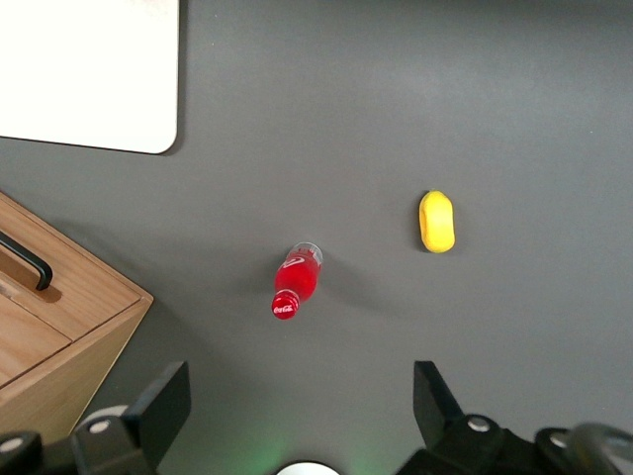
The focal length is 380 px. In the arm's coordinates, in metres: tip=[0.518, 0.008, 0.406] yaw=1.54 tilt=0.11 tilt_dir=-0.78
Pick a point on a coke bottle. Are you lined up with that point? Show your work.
Coke bottle: at (298, 282)
Where the gripper would land: (337, 214)
Error right in the picture ~ -0.040 m
Error up in the picture ~ -0.058 m
Picture right, in the arm's axes = (cos(yaw), sin(yaw)) = (cos(1.54), sin(1.54)) = (0.031, 1.000)
Picture up, in the arm's axes = (-sin(yaw), cos(yaw)) = (-1.000, 0.031)
Move = error right * picture right + error up * picture up = -0.040 * (0.031, 1.000) + (-0.058) * (-1.000, 0.031) = (0.057, -0.042) m
New position = tip + move = (0.518, 0.008) + (0.057, -0.042) = (0.575, -0.034) m
Length of the move = sqrt(0.057**2 + (-0.042)**2) = 0.071 m
Lined up (within 0.02 m)? 0.071 >= 0.02, so no
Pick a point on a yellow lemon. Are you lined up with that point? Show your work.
Yellow lemon: at (435, 221)
Where the gripper would land: (337, 214)
Error right in the picture ~ 0.131 m
Error up in the picture ~ -0.002 m
Picture right, in the arm's axes = (cos(yaw), sin(yaw)) = (cos(1.54), sin(1.54)) = (0.031, 1.000)
Picture up, in the arm's axes = (-sin(yaw), cos(yaw)) = (-1.000, 0.031)
Move = error right * picture right + error up * picture up = 0.131 * (0.031, 1.000) + (-0.002) * (-1.000, 0.031) = (0.006, 0.131) m
New position = tip + move = (0.518, 0.008) + (0.006, 0.131) = (0.524, 0.139) m
Length of the move = sqrt(0.006**2 + 0.131**2) = 0.131 m
Lined up (within 0.02 m)? 0.131 >= 0.02, so no
